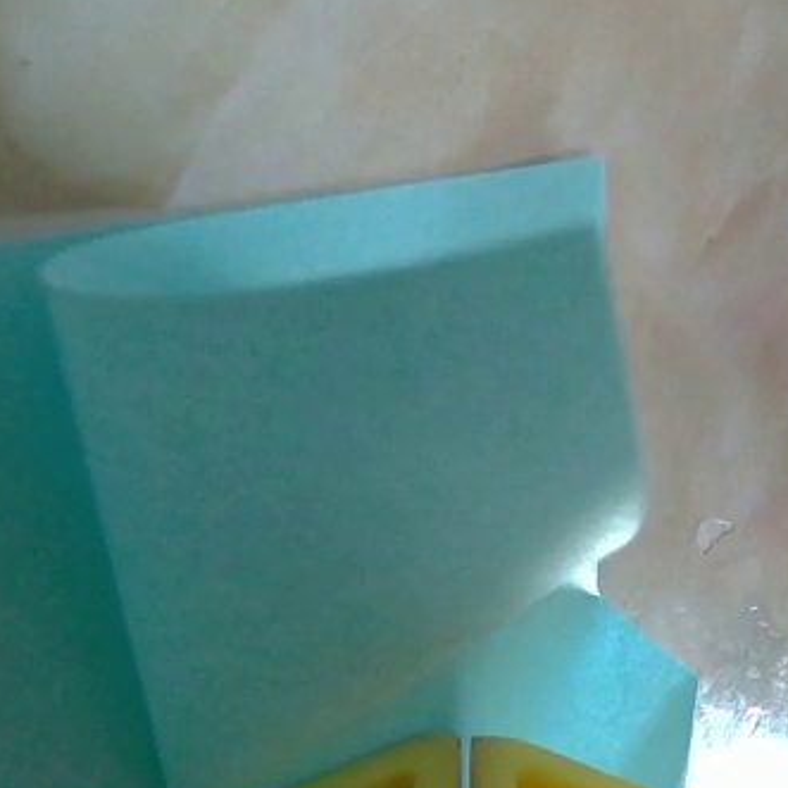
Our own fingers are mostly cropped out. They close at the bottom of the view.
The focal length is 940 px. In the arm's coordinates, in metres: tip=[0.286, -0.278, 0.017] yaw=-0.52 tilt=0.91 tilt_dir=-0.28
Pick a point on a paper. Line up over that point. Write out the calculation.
Paper: at (341, 482)
Going straight down, the gripper lands at: (421, 762)
Gap right in the image ≈ -0.013 m
Gap up in the image ≈ 0.034 m
Image right, in the arm's axes = (cos(yaw), sin(yaw)) = (cos(-0.52), sin(-0.52)) = (0.868, -0.497)
Image up, in the arm's axes = (-sin(yaw), cos(yaw)) = (0.497, 0.868)
Move = gap right × image right + gap up × image up = -0.013 × (0.868, -0.497) + 0.034 × (0.497, 0.868) = (0.006, 0.036) m
Target = tip + move = (0.286, -0.278) + (0.006, 0.036) = (0.292, -0.242) m
Length of the move = √(0.006² + 0.036²) = 0.036 m
Lined up already (within 0.02 m)? 0.036 ≥ 0.02, so no
